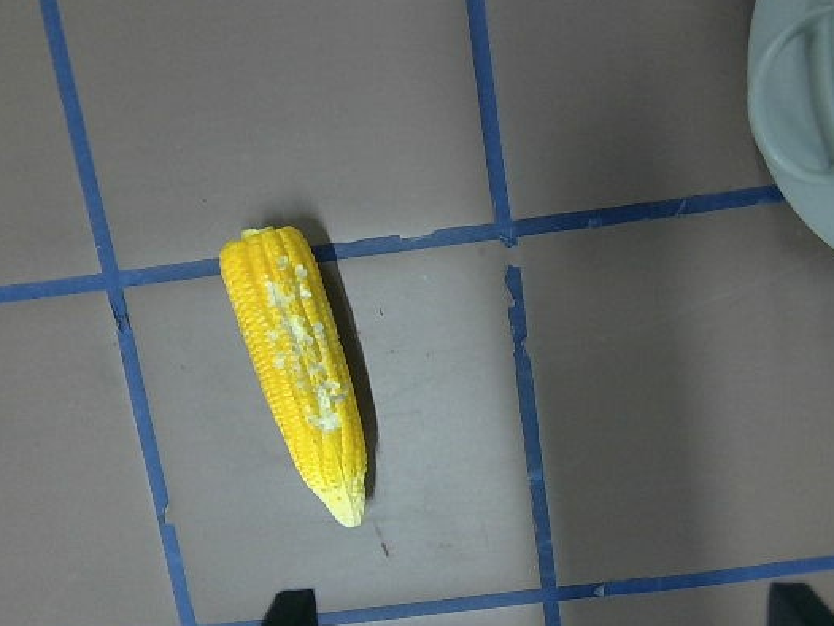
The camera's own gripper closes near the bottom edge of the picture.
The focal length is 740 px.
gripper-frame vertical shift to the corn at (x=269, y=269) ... 2.7 inches up
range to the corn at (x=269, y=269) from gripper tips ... 11.1 inches
